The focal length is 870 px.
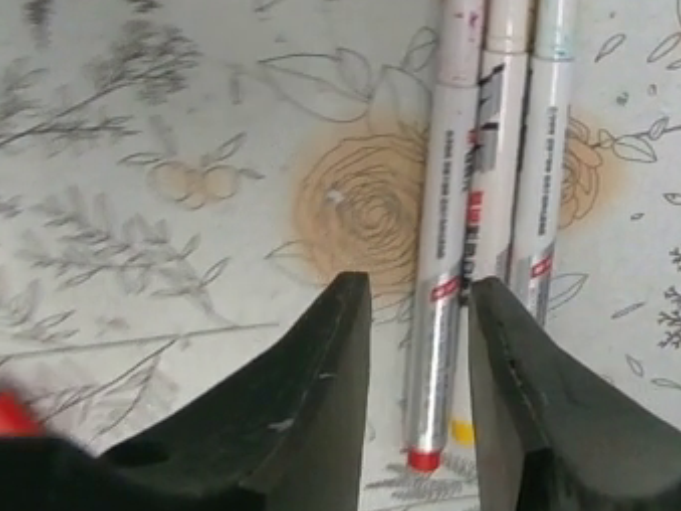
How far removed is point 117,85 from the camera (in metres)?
0.191

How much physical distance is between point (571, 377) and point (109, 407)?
0.498 ft

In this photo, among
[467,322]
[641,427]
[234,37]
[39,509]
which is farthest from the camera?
[467,322]

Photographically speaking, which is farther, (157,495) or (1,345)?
(1,345)

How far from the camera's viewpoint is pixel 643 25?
19.2 cm

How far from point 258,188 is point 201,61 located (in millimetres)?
31

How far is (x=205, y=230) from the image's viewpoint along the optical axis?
0.675 ft

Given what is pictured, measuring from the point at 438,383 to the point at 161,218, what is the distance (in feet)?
0.254

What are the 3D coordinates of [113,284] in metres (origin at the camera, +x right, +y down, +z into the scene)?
(-0.052, 0.006, 0.209)

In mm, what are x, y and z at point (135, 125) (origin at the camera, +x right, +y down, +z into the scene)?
(-45, -29, 195)

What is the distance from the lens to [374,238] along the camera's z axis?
0.209 meters

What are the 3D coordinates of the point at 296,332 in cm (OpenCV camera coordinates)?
(-0.5, 1.0, 11.6)

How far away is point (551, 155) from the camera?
0.193 metres

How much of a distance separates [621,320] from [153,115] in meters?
0.127

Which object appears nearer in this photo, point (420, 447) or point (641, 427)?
point (641, 427)

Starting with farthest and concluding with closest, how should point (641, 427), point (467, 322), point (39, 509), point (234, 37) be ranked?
point (467, 322), point (234, 37), point (641, 427), point (39, 509)

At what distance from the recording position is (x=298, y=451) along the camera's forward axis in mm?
81

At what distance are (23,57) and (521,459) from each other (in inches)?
5.82

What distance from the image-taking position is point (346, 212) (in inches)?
8.11

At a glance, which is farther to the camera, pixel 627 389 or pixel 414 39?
pixel 627 389

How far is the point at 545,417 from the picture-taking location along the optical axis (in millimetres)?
85

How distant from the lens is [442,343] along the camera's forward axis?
0.212 meters

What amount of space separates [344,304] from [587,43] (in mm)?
103
